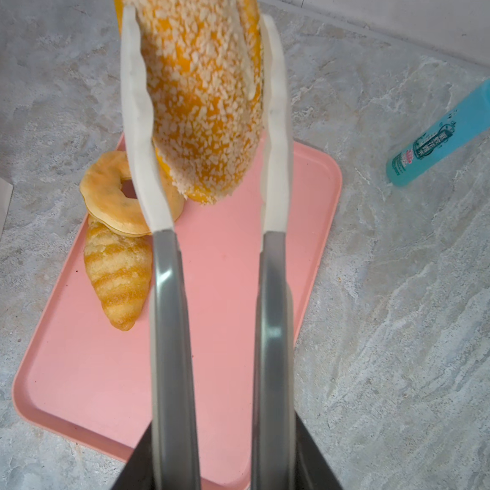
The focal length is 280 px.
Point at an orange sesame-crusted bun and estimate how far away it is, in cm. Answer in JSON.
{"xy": [202, 45], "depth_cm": 9.7}
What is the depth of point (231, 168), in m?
0.122
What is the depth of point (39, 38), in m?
0.373
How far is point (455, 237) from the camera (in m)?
0.355
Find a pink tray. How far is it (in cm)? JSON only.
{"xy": [80, 389], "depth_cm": 30.9}
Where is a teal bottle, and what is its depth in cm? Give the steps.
Pixel: (483, 109)
Endpoints: (465, 98), (489, 127)
Size in pixels = √((489 - 465)² + (127 - 98)²) = 38 px
Real size ≈ 3.1 cm
Distance from the camera = focal length · real size / size in pixels = 280 · 3.1 / 38 = 22.8 cm
